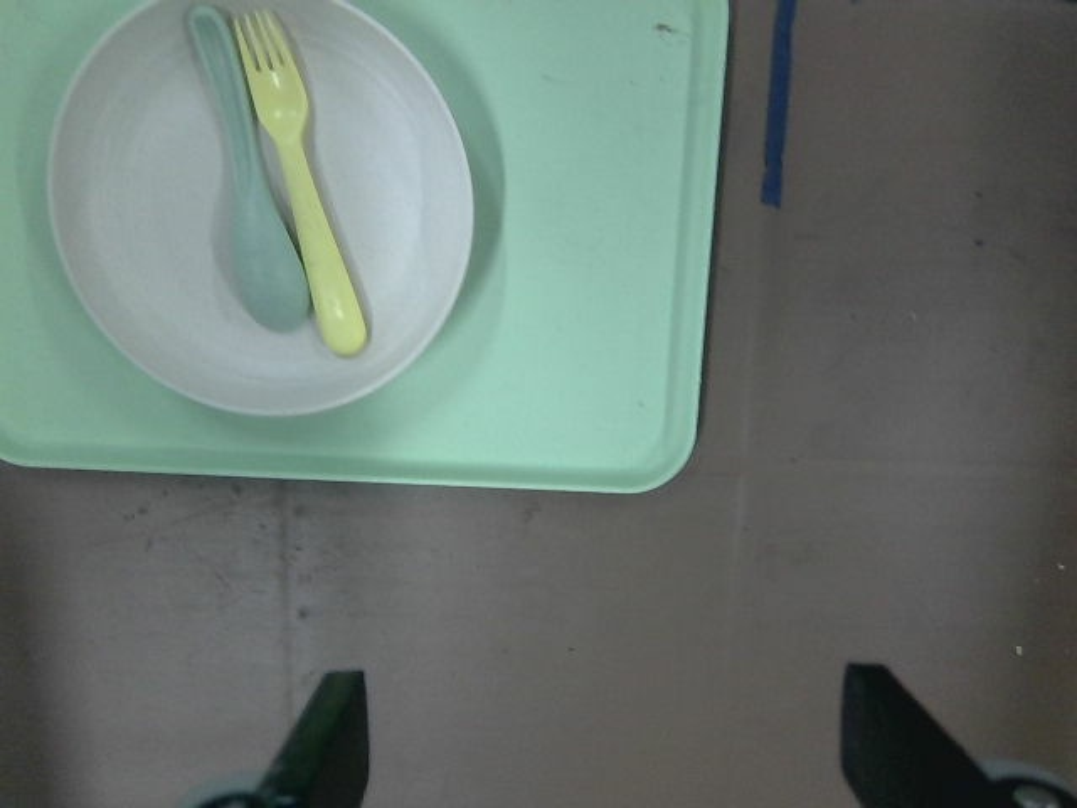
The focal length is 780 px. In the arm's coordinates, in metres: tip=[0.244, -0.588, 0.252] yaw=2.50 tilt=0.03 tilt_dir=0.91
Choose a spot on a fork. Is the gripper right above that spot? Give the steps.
Fork: pixel (271, 68)
Going straight down, the gripper lands at: (567, 455)
Gap right in the image: about -0.137 m
Gap up in the image: about 0.191 m
Image right, in the arm's axes = (cos(yaw), sin(yaw)) = (cos(2.50), sin(2.50)) = (-0.801, 0.598)
Image up, in the arm's axes = (-sin(yaw), cos(yaw)) = (-0.598, -0.801)
Move = gap right * image right + gap up * image up = -0.137 * (-0.801, 0.598) + 0.191 * (-0.598, -0.801) = (-0.004, -0.235) m
New position = tip + move = (0.244, -0.588) + (-0.004, -0.235) = (0.240, -0.823) m
Length of the move = sqrt((-0.004)^2 + (-0.235)^2) = 0.235 m
Lined up (within 0.02 m)? 0.235 >= 0.02, so no
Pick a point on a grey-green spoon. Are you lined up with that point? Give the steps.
Grey-green spoon: pixel (271, 278)
Going straight down, the gripper lands at: (567, 455)
Gap right in the image: about -0.146 m
Gap up in the image: about 0.094 m
Image right, in the arm's axes = (cos(yaw), sin(yaw)) = (cos(2.50), sin(2.50)) = (-0.801, 0.598)
Image up, in the arm's axes = (-sin(yaw), cos(yaw)) = (-0.598, -0.801)
Move = gap right * image right + gap up * image up = -0.146 * (-0.801, 0.598) + 0.094 * (-0.598, -0.801) = (0.061, -0.163) m
New position = tip + move = (0.244, -0.588) + (0.061, -0.163) = (0.305, -0.751) m
Length of the move = sqrt(0.061^2 + (-0.163)^2) = 0.174 m
Lined up (within 0.02 m)? 0.174 >= 0.02, so no
